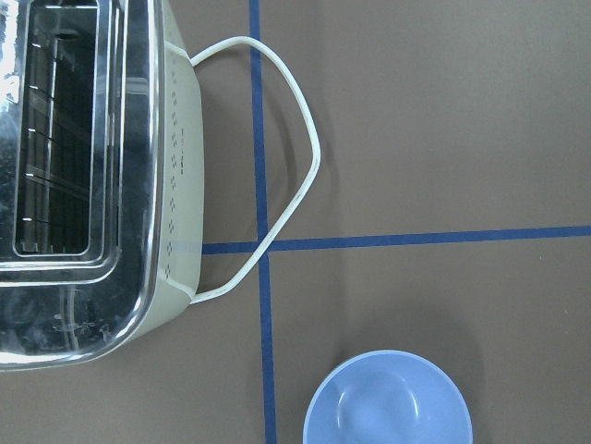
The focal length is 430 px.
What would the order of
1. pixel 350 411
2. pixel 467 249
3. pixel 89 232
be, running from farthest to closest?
1. pixel 467 249
2. pixel 350 411
3. pixel 89 232

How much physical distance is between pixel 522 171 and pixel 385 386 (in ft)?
0.818

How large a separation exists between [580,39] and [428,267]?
293 mm

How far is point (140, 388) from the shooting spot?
38.7 cm

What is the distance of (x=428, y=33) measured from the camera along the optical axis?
438 mm

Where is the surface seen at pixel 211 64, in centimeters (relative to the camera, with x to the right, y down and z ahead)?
(-8.2, -15.7, 42.3)

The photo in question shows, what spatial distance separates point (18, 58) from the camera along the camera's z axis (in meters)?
0.231

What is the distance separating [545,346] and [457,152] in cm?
20.5

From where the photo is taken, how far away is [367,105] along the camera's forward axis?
1.399 ft

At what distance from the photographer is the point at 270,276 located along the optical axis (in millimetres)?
404

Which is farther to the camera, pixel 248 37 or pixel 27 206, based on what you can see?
pixel 248 37

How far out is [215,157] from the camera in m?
0.413

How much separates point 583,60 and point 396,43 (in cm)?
19.8

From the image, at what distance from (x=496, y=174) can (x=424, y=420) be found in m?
0.244

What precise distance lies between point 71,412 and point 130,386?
56 mm

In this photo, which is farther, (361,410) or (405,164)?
(405,164)

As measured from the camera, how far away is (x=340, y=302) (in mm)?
405

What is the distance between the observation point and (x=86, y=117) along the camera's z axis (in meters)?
0.323

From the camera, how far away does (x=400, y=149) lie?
0.424 meters

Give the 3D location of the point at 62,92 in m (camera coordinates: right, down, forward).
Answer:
(-0.151, -0.085, 0.277)

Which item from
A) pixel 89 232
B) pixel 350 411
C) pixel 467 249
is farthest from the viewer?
pixel 467 249

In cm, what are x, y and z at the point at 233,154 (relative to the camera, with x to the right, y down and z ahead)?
(-6.0, -6.7, 41.4)

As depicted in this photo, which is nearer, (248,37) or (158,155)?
(158,155)
